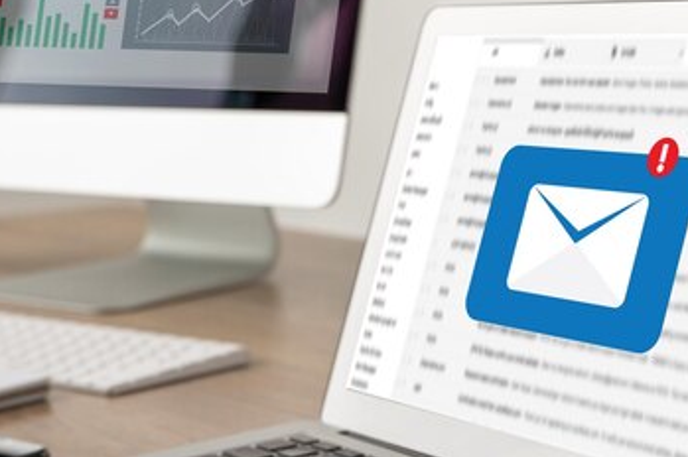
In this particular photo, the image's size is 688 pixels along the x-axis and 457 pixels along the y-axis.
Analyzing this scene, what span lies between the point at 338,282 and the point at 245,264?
9cm

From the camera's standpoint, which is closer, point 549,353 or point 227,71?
point 549,353

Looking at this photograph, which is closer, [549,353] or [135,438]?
[549,353]

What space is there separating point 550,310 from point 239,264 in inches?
26.9

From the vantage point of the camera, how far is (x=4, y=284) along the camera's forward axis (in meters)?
1.26

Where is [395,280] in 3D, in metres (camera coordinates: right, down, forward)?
(0.03, 0.03, 0.76)

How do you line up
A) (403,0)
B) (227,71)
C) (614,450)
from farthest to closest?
1. (403,0)
2. (227,71)
3. (614,450)

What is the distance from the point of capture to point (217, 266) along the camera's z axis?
4.37 feet

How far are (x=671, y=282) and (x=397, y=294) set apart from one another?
0.17 metres

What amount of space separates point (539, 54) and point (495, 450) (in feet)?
0.69

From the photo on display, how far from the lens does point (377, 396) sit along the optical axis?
75 cm

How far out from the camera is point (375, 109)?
62.9 inches

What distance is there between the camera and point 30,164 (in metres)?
1.15

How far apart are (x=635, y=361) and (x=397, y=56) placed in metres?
0.97

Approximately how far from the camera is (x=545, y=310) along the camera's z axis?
2.23 ft

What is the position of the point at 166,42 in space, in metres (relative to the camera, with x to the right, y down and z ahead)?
(-0.13, -0.14, 1.06)

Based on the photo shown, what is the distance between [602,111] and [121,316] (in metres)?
0.58

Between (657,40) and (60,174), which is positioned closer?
(657,40)

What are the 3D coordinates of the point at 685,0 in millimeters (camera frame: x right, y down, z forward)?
(166, -111, 698)

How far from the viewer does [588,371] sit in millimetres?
658

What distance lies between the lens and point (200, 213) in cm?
136

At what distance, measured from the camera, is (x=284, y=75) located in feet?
3.37

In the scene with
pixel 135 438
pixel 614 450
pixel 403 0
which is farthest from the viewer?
pixel 403 0
